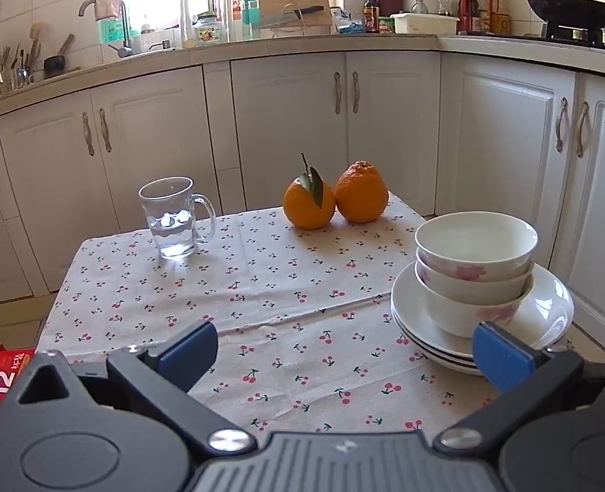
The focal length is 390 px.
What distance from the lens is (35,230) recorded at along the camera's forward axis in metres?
1.182

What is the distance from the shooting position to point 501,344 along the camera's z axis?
0.110m

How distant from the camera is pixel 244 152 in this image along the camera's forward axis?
4.189 feet

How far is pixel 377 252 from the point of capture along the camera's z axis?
529 millimetres

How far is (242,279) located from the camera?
49.4cm

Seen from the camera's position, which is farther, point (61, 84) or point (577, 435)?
point (61, 84)

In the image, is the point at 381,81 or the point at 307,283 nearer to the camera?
the point at 307,283

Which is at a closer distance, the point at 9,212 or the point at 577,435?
the point at 577,435

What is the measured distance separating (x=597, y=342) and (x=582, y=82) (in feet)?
2.267

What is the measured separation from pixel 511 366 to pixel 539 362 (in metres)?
0.013

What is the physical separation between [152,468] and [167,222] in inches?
19.76

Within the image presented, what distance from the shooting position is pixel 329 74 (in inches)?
48.02

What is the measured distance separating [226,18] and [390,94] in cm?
76.0

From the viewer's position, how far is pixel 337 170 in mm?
1391

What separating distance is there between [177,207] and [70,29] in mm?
1427

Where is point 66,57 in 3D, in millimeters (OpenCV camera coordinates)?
(-1042, -784, 1333)

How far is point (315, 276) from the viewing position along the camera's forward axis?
487 millimetres

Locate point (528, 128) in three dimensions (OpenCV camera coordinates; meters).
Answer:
(0.632, -0.331, 0.943)

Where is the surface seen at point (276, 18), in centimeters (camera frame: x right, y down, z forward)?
(-12.8, -93.0, 143.2)

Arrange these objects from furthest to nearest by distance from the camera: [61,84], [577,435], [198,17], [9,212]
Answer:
[198,17], [9,212], [61,84], [577,435]

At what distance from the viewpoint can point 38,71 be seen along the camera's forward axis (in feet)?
4.253

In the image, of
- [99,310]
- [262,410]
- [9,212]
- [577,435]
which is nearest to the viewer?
[577,435]

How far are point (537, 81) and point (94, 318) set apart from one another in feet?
3.666
